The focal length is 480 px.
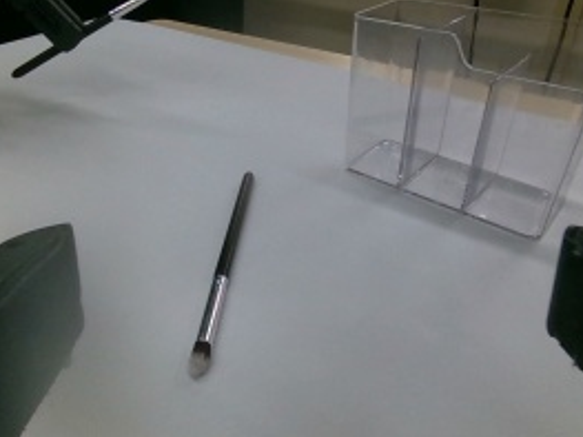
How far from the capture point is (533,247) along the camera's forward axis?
264 millimetres

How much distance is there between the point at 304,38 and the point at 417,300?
1.65 metres

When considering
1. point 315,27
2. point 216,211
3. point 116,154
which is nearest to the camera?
point 216,211

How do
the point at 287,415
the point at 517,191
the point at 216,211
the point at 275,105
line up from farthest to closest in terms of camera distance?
1. the point at 275,105
2. the point at 216,211
3. the point at 517,191
4. the point at 287,415

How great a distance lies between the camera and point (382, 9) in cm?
29.0

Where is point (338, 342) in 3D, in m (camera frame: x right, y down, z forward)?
(0.020, 0.053, 0.210)

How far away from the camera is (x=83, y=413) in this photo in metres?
0.18

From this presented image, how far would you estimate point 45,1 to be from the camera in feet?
1.14

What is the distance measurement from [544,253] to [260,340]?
15.8cm

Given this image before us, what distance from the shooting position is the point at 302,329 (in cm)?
21.6

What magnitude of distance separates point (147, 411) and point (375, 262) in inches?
5.14

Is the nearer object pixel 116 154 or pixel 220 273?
pixel 220 273

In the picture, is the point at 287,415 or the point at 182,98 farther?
the point at 182,98

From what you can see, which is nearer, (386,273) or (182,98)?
(386,273)

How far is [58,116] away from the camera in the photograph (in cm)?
39.8

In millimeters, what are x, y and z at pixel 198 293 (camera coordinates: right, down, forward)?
(-45, 37, 233)

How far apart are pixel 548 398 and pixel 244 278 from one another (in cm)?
13.8

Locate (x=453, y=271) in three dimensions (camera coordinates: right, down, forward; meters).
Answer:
(0.081, 0.027, 0.247)

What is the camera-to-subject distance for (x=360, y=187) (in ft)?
1.02

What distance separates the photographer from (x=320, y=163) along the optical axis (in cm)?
33.7

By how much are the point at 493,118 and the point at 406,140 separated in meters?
0.05

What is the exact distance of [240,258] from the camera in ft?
0.83

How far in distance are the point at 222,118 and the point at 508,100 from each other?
0.747 ft
